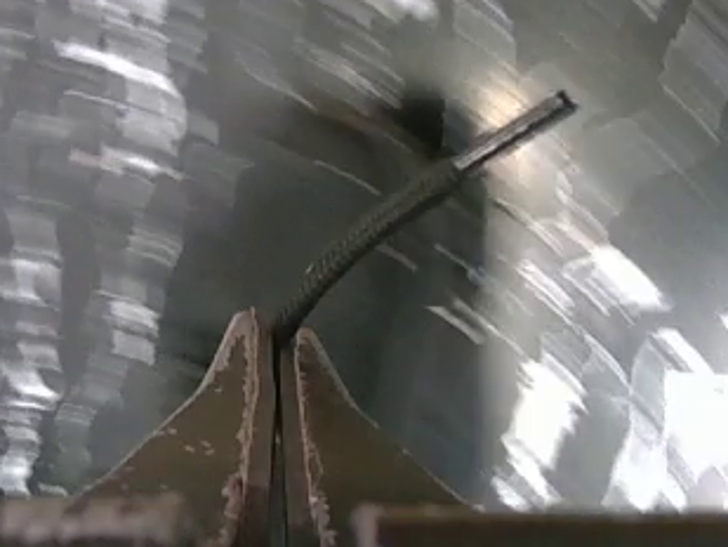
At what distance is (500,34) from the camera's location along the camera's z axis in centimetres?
31.6

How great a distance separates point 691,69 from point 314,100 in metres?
0.138

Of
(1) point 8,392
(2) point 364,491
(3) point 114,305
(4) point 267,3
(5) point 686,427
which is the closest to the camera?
(2) point 364,491

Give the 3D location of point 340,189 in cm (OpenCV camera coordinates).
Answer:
(-1.0, -3.3, 35.7)

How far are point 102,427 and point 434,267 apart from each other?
0.205 m

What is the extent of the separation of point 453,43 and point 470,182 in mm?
49

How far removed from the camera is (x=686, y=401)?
0.308 meters

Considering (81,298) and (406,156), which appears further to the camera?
(81,298)

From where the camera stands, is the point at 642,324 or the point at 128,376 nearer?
the point at 642,324

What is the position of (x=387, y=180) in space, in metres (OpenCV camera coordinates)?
(0.008, -0.035, 0.346)

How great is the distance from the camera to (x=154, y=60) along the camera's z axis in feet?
1.294

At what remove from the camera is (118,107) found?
409 millimetres

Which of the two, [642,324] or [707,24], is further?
[642,324]

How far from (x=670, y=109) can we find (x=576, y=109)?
0.030m

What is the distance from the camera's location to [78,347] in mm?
449

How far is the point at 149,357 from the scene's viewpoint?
42.5 cm

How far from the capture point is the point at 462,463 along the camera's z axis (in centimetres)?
35.4

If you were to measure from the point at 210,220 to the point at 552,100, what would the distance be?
156 millimetres

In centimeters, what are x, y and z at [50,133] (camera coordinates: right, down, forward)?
(-15.2, -6.8, 43.4)

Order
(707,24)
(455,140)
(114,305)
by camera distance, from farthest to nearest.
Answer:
1. (114,305)
2. (455,140)
3. (707,24)

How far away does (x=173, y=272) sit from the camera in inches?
16.13

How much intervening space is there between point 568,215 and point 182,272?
6.91 inches

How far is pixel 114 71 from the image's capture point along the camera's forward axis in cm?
40.7
